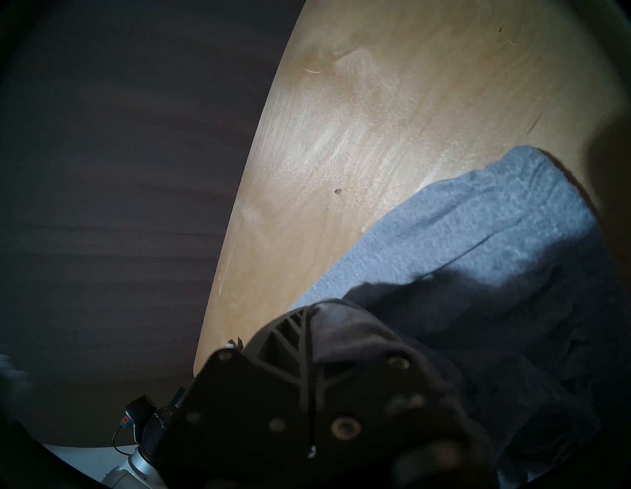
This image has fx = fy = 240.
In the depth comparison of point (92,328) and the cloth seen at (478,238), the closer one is the cloth seen at (478,238).
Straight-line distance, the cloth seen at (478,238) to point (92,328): 170.4 cm.
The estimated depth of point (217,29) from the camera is 55.3 cm.
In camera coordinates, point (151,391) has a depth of 165.3 cm.
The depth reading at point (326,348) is 8.3 cm.
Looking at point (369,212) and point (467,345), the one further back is point (369,212).
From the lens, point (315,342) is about 8.9 cm away.
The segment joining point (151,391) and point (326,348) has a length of 232.8 cm.
